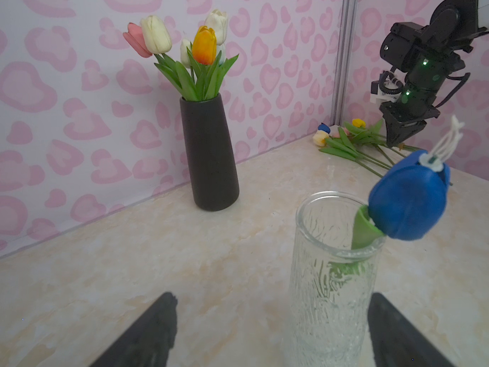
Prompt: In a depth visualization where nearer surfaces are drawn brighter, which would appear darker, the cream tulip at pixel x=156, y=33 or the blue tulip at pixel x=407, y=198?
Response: the cream tulip

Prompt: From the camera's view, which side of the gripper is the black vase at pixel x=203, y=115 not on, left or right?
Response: right

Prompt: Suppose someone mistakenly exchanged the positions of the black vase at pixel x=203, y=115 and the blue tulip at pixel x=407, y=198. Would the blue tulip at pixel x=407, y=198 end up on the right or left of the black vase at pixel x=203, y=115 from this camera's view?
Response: left

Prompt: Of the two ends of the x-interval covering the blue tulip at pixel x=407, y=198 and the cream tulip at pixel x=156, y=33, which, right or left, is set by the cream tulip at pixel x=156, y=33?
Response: left

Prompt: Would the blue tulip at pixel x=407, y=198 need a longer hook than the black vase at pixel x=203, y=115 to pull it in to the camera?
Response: no

